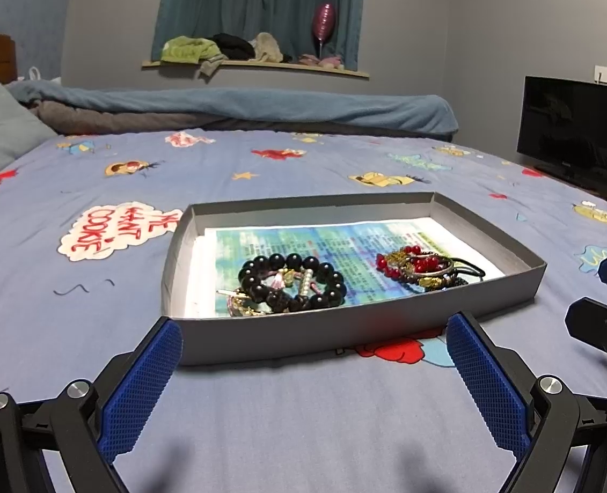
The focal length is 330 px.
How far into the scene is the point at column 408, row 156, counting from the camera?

about 0.78 m

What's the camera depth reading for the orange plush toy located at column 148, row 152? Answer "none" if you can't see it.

none

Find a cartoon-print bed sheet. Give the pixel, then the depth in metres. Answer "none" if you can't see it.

column 315, row 435, 0.14 m

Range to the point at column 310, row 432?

about 0.14 m

